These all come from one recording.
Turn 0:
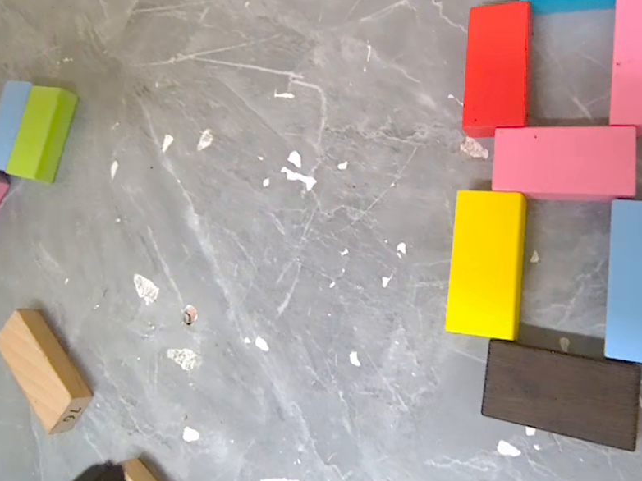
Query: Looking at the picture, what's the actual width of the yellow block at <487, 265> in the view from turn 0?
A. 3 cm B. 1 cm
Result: A
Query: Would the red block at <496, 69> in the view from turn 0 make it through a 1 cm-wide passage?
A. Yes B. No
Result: B
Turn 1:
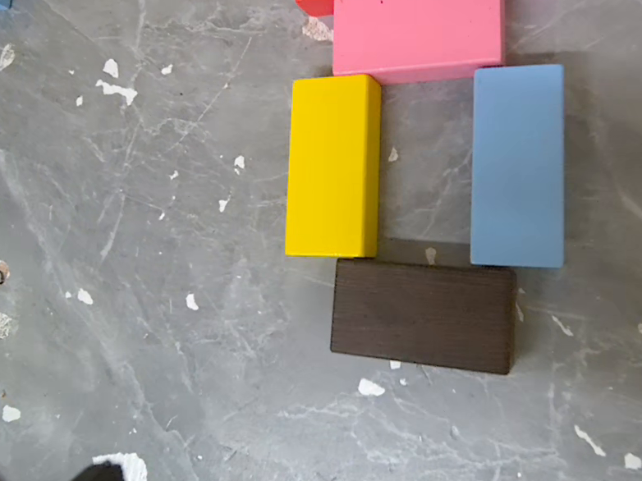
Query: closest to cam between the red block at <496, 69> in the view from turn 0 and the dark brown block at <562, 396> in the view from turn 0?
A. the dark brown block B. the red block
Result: A
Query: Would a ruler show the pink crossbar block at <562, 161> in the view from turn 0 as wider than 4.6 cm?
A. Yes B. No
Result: B
